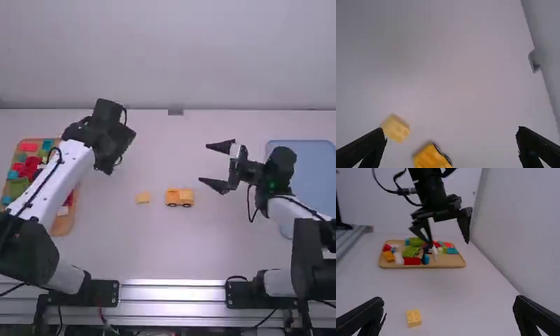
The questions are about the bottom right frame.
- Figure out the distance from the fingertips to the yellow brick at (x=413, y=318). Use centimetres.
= 29.1
